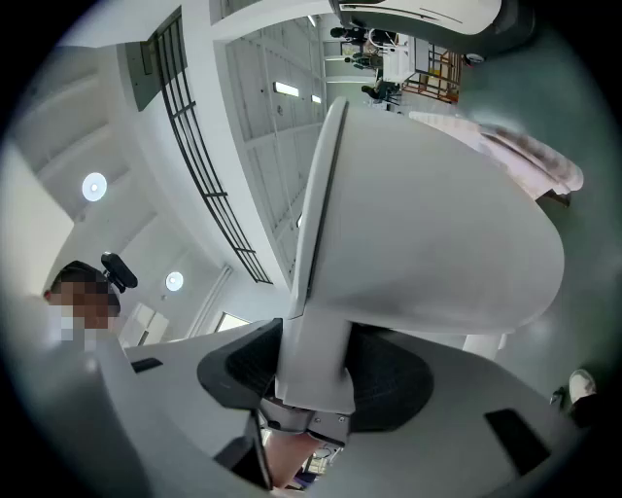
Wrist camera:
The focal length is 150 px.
Out of the surface at x=280, y=118 and the surface at x=230, y=253, the one further from the camera is the surface at x=230, y=253.
The distance between the lens and the surface at x=307, y=136 is 4.13 metres.
From the lens, the surface at x=285, y=239 is about 3.95 metres away.
The z-distance from the camera to the surface at x=184, y=278 is 3.40 metres.
Between the surface at x=224, y=200 and the surface at x=246, y=260, the one that lies farther from the camera is the surface at x=246, y=260.
